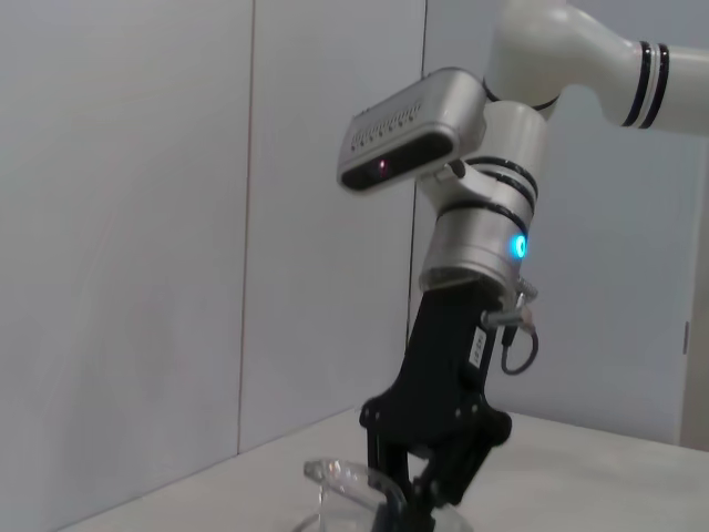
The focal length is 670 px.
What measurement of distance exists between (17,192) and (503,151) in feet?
1.155

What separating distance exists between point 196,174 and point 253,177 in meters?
0.085

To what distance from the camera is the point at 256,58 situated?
716 mm

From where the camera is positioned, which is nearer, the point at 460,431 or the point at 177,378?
the point at 460,431

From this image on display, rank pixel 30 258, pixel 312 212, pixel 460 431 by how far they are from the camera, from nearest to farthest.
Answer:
pixel 460 431
pixel 30 258
pixel 312 212

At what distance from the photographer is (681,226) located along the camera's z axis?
89.9 centimetres

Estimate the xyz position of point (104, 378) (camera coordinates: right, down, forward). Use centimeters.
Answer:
(-20.8, 9.4, 58.4)

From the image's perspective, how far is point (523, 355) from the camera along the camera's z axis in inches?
39.55

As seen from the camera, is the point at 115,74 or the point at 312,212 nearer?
the point at 115,74

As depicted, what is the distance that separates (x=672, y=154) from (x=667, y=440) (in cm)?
38.3

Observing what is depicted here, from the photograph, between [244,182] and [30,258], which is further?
[244,182]

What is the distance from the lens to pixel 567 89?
958 millimetres

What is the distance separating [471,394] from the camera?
1.245 ft

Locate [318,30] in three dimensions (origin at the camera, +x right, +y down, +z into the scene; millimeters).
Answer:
(-34, -284, 807)

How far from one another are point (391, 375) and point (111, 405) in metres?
0.540

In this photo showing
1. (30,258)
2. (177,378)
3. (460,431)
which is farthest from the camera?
(177,378)

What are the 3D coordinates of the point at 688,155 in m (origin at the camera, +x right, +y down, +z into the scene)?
(0.446, -0.148, 0.892)

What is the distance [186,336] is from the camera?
0.664 metres

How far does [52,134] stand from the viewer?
0.520 metres

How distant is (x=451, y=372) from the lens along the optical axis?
0.387 metres

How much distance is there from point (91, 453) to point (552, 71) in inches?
19.05

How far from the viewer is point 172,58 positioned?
61.7cm

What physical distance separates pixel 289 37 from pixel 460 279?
1.495 feet
